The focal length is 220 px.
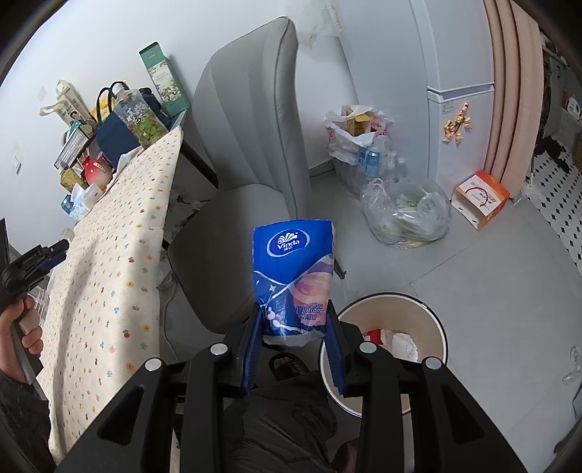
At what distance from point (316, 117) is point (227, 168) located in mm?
604

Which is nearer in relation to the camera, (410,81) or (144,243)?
(144,243)

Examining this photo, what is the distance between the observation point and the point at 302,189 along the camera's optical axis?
1.352 ft

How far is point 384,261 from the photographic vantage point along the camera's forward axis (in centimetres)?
86.5

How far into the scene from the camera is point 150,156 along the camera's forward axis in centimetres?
41.5

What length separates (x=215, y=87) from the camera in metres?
0.478

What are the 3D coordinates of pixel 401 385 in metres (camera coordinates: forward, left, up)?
(0.061, -0.039, -0.048)

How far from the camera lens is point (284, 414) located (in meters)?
0.255

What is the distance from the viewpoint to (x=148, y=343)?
0.567 feet

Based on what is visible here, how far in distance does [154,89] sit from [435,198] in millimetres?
1138

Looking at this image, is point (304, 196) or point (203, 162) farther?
point (203, 162)

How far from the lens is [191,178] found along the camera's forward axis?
3.455ft

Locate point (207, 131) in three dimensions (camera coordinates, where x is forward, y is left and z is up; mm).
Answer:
(573, 253, 355)

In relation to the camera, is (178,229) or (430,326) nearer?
(430,326)

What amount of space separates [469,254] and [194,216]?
3.616ft

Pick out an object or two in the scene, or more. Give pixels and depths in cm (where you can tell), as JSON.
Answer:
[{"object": "white fridge", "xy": [462, 108]}, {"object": "blue plastic Vinda tissue wrapper", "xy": [293, 269], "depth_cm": 11.8}]

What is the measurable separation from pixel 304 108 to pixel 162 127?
0.700m

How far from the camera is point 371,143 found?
0.770 metres
